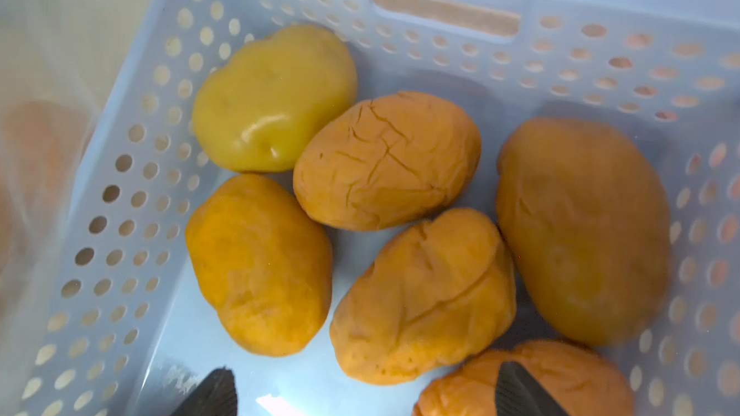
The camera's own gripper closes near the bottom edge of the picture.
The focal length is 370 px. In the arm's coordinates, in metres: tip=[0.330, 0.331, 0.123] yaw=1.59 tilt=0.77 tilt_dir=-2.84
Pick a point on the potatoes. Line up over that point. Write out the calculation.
Potatoes: at (388, 162)
Spot straight below the gripper: (404, 352)
Error right in the picture ≈ -0.004 m
Error up in the picture ≈ 0.071 m
Picture right, in the arm's axes = (cos(yaw), sin(yaw)) = (cos(1.59), sin(1.59)) = (-0.019, 1.000)
Picture up, in the arm's axes = (-sin(yaw), cos(yaw)) = (-1.000, -0.019)
Move = error right × picture right + error up × picture up = -0.004 × (-0.019, 1.000) + 0.071 × (-1.000, -0.019) = (-0.071, -0.005) m
Target = tip + move = (0.330, 0.331) + (-0.071, -0.005) = (0.259, 0.326) m
Distance to move = √((-0.071)² + (-0.005)²) = 0.071 m
Already lined up (within 0.02 m)? 0.071 ≥ 0.02, so no
